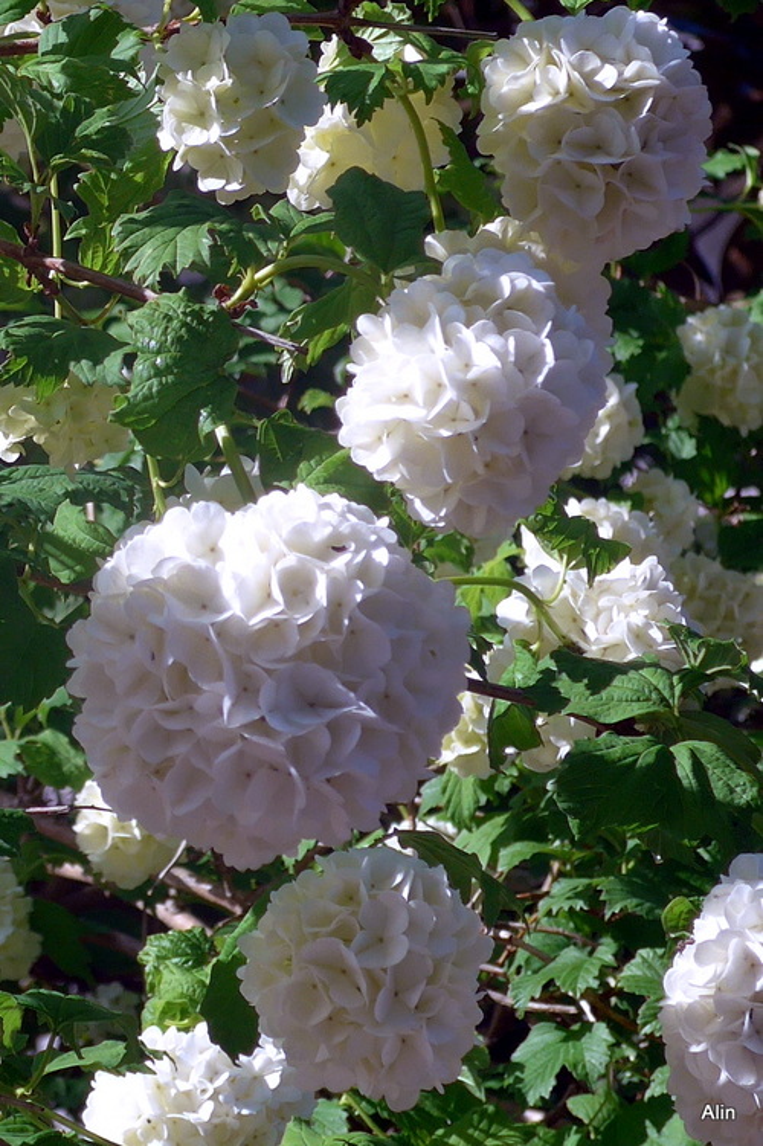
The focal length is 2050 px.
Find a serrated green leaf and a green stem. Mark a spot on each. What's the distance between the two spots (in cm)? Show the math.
Serrated green leaf: at (380, 218), depth ≈ 51.4 cm
Green stem: at (296, 264), depth ≈ 50.4 cm
Difference in the image plane ≈ 2.4 cm
Depth difference = 51.4 - 50.4 = 1.0 cm
Distance = √(difference in the image plane² + depth difference²) = √(2.4² + 1.0²) = 2.6 cm
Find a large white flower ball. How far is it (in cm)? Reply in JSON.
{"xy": [264, 673], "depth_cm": 41.8}
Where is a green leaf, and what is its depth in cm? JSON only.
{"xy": [168, 237], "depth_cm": 52.2}
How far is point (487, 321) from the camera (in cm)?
46.3
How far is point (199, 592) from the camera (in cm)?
42.8
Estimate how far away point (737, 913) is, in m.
0.511
